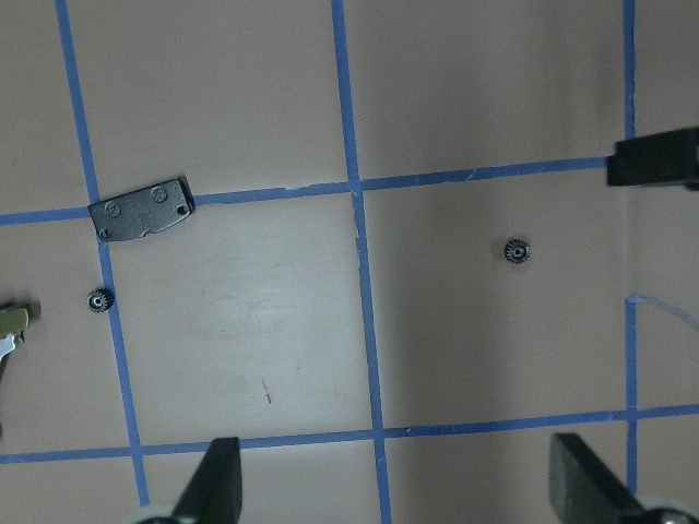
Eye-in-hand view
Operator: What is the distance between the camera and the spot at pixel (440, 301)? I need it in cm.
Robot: 46.8
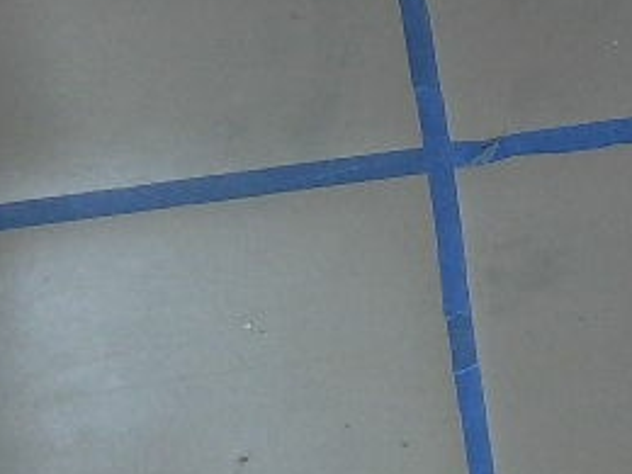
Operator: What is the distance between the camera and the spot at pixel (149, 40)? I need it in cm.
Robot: 43.0
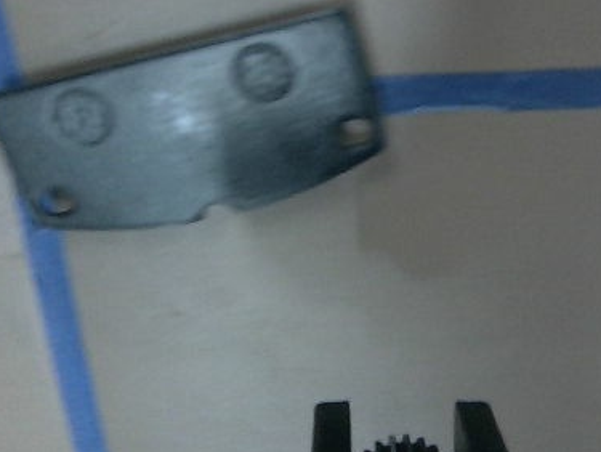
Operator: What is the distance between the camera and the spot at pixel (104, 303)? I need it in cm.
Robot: 20.4
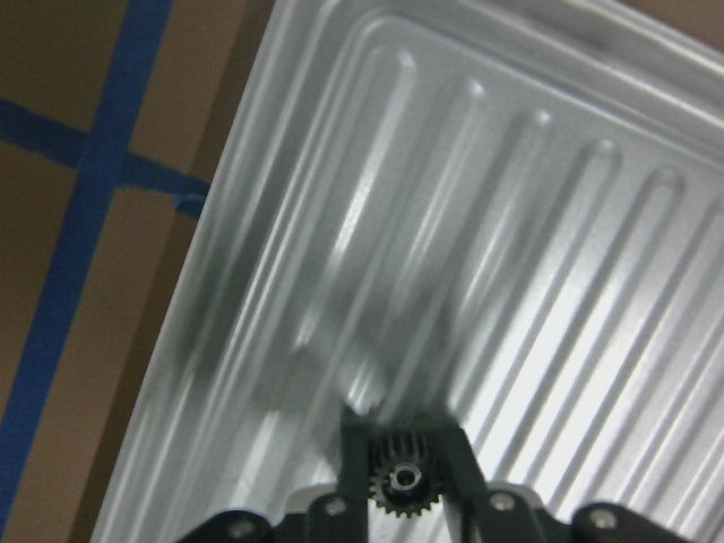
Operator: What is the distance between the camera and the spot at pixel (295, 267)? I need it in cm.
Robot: 13.4
